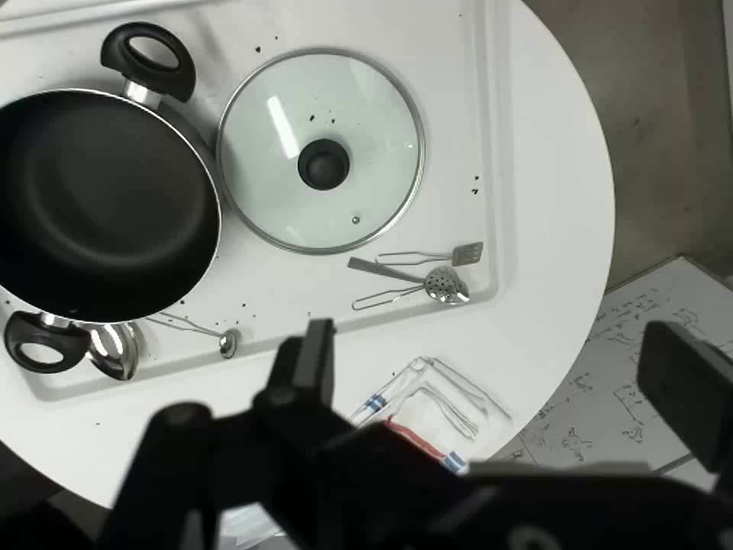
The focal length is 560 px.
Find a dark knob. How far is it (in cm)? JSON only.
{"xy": [322, 161], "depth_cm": 61.9}
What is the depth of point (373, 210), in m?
0.707
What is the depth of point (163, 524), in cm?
8.2
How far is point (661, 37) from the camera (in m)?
1.394
